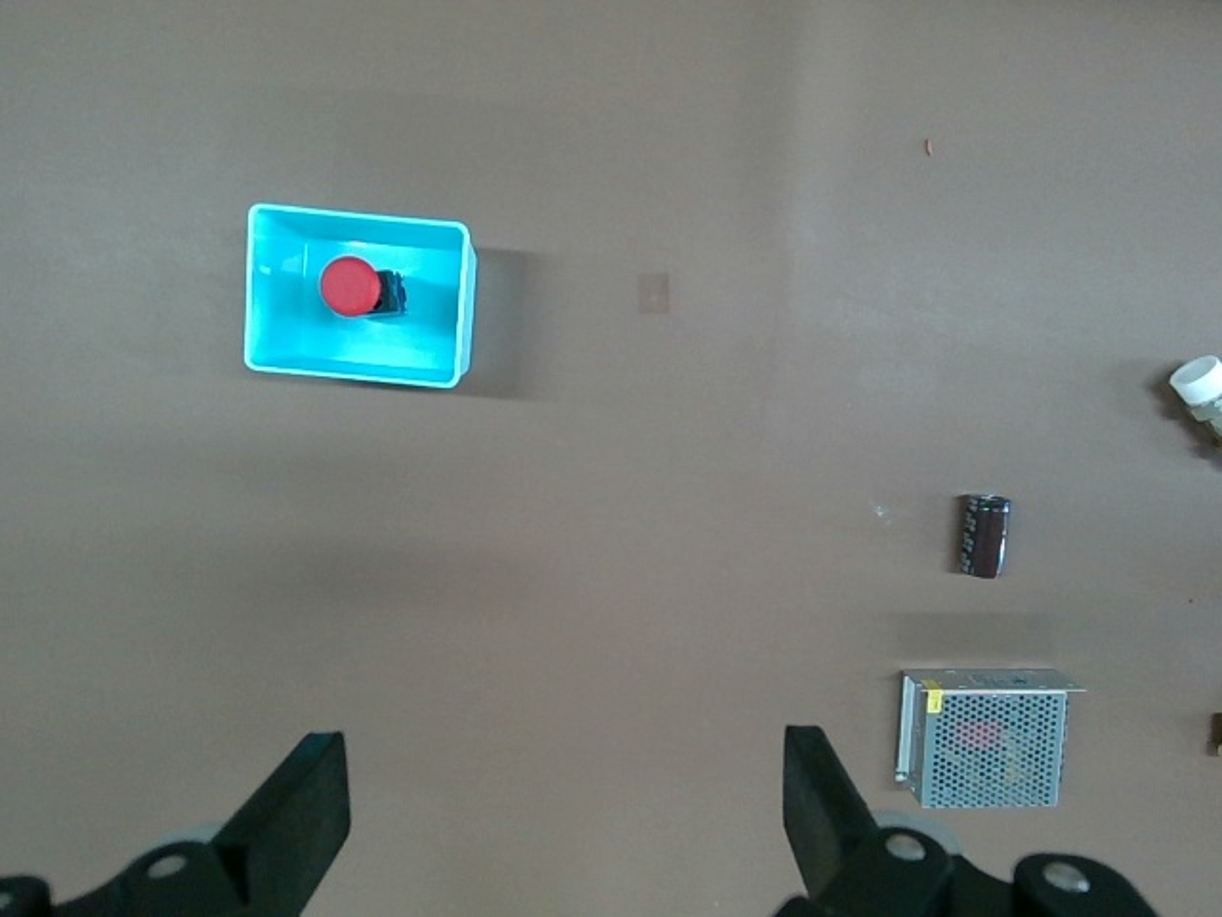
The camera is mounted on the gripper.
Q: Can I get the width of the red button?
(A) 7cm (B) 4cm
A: B
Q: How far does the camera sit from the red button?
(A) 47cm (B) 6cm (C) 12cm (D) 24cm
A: A
